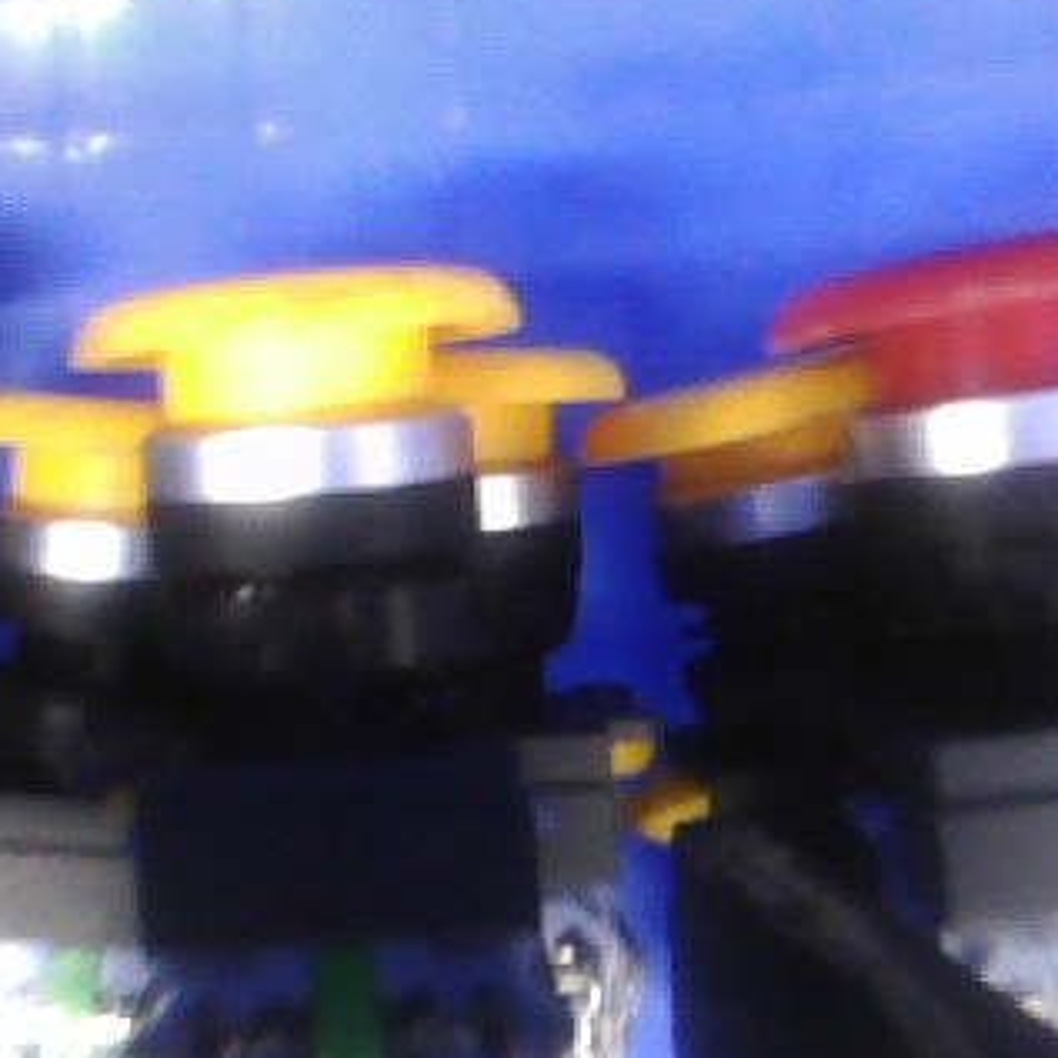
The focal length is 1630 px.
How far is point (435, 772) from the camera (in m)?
0.136
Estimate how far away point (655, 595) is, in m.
0.182
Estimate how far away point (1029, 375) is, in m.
0.130
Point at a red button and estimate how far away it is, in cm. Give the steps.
Pixel: (1046, 308)
Edge pixels: (1011, 237), (1035, 385)
Span in pixels = √((1035 - 1011)² + (385 - 237)²) = 150 px
Real span ≈ 1.2 cm
Depth = focal length · real span / span in pixels = 1630 · 1.2 / 150 = 13.0 cm
